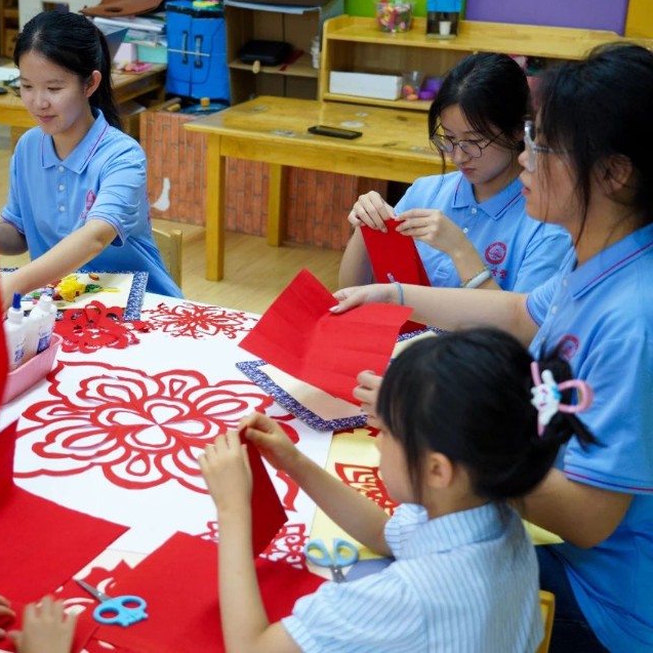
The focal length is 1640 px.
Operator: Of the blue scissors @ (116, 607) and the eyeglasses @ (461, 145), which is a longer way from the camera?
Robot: The eyeglasses.
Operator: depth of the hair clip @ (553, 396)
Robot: 1.85 m.
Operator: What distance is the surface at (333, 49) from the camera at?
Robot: 5.11 m.
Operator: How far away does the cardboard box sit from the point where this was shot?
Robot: 4.96 m.
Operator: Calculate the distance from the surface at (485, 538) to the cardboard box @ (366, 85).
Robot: 3.23 m.
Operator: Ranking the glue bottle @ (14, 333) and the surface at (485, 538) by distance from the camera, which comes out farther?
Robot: The glue bottle @ (14, 333).
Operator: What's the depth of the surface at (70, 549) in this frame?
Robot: 2.08 m.
